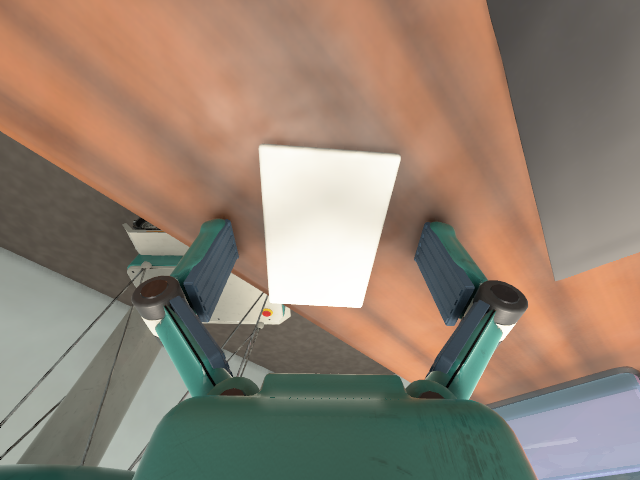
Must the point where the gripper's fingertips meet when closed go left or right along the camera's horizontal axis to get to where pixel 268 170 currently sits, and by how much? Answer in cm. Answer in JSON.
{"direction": "left", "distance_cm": 2.6}

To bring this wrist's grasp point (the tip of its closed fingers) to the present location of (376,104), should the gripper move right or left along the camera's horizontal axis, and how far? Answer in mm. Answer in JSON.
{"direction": "right", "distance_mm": 18}

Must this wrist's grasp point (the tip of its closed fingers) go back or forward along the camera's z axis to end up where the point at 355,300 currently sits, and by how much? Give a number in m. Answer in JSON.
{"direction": "forward", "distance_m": 0.025}

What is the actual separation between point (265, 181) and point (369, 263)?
7.1cm

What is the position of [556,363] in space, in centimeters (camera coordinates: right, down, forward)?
(19.5, 10.2, 21.3)

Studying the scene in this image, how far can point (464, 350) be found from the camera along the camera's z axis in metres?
0.074

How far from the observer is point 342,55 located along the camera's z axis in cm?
9.0

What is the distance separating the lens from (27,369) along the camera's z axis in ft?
3.166

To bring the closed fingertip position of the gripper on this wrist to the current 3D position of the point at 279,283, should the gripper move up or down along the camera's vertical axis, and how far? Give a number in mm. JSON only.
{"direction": "down", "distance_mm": 26}

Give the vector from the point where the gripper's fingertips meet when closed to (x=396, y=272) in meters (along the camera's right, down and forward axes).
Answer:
(0.042, 0.020, 0.016)

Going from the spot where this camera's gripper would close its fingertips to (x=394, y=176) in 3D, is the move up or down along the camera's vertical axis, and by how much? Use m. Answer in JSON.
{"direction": "up", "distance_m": 0.027}

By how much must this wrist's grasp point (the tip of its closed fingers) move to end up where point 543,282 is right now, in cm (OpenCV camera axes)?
(13.2, 2.6, 2.0)

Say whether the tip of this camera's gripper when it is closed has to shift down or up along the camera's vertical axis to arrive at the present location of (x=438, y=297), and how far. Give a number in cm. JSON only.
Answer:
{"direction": "down", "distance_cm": 2.6}

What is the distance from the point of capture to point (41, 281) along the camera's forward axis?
3.728 ft

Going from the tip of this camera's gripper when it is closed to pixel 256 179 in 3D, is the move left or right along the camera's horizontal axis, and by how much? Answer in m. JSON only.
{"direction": "left", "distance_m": 0.033}

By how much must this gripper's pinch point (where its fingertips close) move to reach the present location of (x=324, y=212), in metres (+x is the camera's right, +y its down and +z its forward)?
(-0.001, -0.013, -0.013)

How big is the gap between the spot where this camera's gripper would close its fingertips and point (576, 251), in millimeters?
136

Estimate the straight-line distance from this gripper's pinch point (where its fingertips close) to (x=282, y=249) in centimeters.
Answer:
2.4

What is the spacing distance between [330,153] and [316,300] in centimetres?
9.2

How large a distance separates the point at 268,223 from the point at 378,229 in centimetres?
5.5
